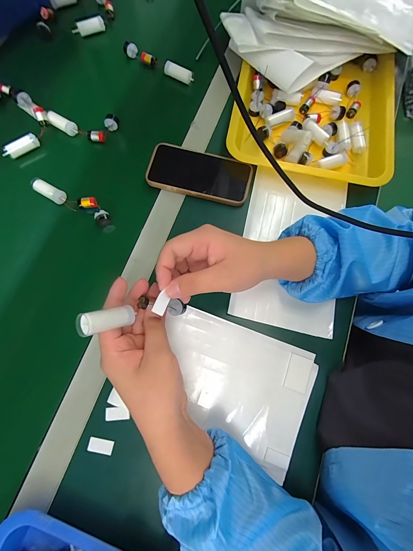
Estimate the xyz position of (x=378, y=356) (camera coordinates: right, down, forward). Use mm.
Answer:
(199, 94, 302)

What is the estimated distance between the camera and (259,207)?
0.423m

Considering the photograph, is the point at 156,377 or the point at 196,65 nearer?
the point at 156,377

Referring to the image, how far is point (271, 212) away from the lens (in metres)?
0.422

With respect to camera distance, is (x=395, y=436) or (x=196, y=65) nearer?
(x=395, y=436)

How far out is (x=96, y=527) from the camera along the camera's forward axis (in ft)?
0.942

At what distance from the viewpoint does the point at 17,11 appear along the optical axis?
0.528 m

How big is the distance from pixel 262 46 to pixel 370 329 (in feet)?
1.501

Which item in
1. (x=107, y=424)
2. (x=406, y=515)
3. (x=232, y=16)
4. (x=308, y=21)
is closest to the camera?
(x=406, y=515)

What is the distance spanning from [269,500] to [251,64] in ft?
2.011

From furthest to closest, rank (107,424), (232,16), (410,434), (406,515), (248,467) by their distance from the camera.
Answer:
(232,16) > (107,424) > (248,467) > (410,434) > (406,515)

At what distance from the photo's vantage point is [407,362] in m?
0.262

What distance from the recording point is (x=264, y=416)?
13.29 inches

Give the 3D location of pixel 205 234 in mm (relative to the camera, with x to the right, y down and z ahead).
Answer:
(-1, -42, 268)

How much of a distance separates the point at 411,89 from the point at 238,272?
1860 mm

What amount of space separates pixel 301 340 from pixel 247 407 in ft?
0.379

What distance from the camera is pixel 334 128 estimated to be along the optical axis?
0.438 metres

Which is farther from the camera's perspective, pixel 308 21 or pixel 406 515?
pixel 308 21

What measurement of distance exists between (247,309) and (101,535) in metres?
0.303

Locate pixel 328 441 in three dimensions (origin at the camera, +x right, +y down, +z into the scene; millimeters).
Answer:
(142, 193, 305)

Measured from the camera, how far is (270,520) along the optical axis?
9.61 inches

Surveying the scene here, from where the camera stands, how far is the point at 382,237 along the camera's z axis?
12.50 inches

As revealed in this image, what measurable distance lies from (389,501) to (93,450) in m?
0.311
